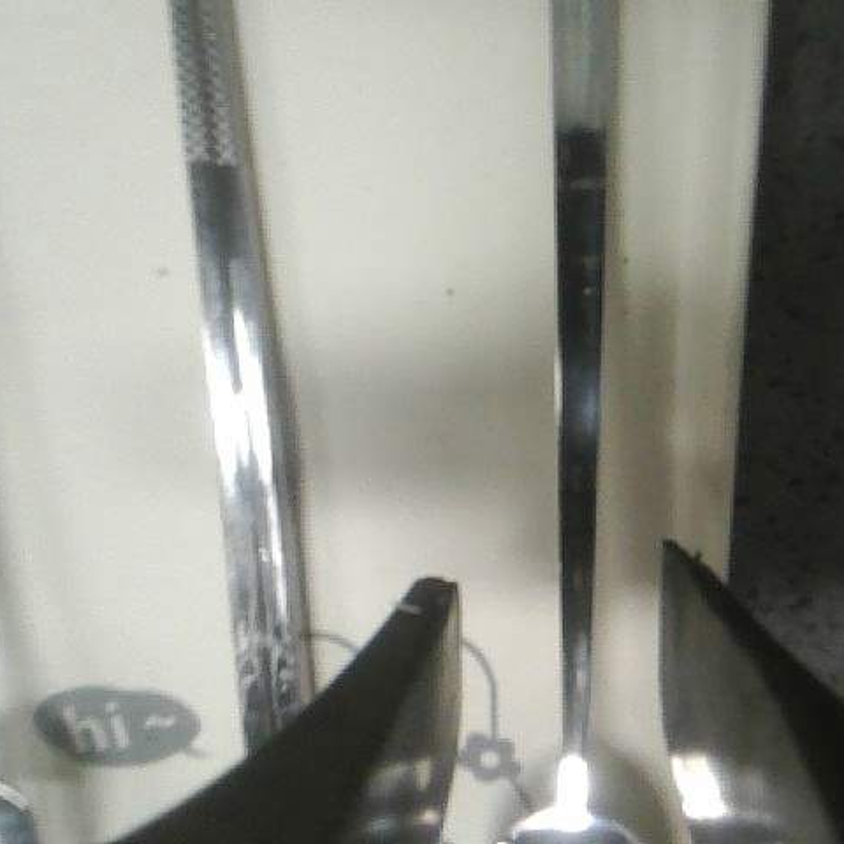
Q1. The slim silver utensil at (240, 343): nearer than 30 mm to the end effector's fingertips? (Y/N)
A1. N

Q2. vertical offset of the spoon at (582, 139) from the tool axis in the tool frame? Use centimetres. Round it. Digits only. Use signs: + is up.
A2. 6

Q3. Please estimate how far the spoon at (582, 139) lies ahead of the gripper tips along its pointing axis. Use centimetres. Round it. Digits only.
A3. 4

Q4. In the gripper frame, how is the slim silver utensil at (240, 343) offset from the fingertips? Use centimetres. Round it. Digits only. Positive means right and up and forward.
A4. (-5, 3, 4)

